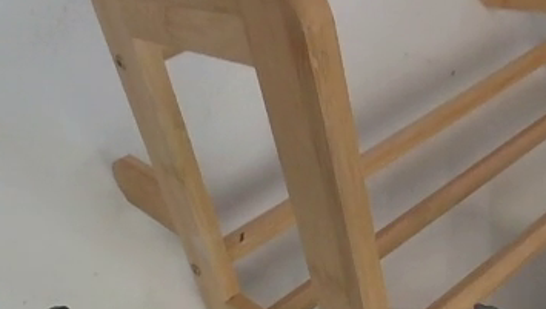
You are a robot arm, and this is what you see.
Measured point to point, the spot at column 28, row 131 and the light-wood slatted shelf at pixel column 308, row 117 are 0.260 metres apart.
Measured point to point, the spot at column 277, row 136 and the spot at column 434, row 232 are 0.263 metres apart.
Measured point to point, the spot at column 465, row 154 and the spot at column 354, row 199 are 0.298 metres apart.
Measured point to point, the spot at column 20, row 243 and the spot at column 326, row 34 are 0.258 metres apart.
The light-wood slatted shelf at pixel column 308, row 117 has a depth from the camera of 0.201 metres.
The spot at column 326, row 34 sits 0.189 metres from the camera.
